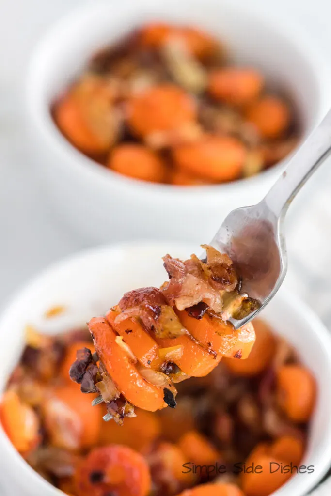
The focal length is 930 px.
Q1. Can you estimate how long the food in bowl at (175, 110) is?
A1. 3.6 inches.

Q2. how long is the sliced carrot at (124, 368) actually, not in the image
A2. 1.0 inches.

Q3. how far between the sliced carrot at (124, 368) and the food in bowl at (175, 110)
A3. 6.0 inches.

